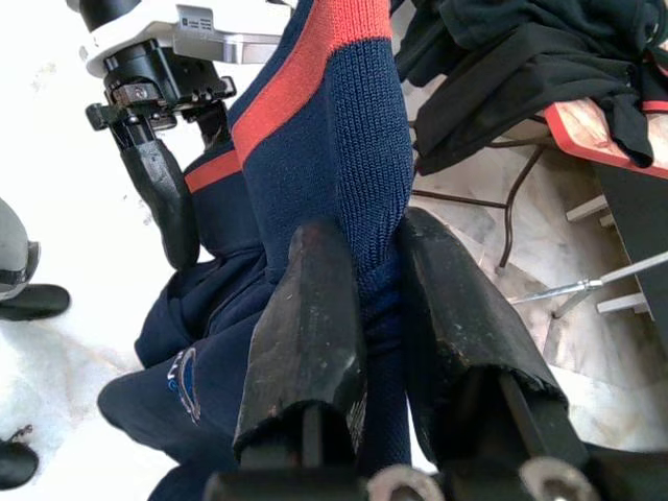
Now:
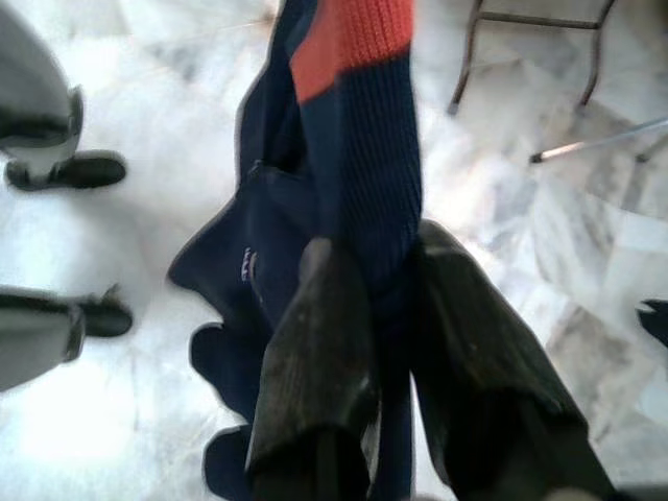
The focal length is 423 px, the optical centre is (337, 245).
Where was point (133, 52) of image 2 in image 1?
[100, 196]
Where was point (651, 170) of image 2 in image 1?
[564, 326]
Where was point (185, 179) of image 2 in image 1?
[127, 314]
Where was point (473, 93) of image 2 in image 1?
hidden
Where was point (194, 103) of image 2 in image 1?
[149, 244]
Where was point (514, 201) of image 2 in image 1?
hidden
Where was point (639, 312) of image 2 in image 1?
hidden
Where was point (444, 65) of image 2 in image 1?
hidden
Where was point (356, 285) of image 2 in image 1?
on the gripper
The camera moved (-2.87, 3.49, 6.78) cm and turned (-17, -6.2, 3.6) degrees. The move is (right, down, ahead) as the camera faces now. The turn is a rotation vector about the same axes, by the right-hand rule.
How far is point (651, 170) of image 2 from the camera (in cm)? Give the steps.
In image 1: (564, 326)
Lens distortion: small
Without the rotation = (564, 326) rotated by (17, 6.2, -3.6) degrees = (626, 184)
Shift in x = 626 − 651 = -25 px
Pixels from centre = 626 − 337 = 289 px
Depth = (focal length × move right − pixels from centre × move ahead) ÷ shift = (423 × (-2.87) − 289 × 6.78) ÷ (-25) = (-1214.01 − 1959.42) ÷ (-25) = -3173.43 ÷ (-25) = 126.9 cm
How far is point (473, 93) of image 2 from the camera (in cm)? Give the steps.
In image 1: hidden, so can't triangulate
Estimated depth ≈ 106.9 cm
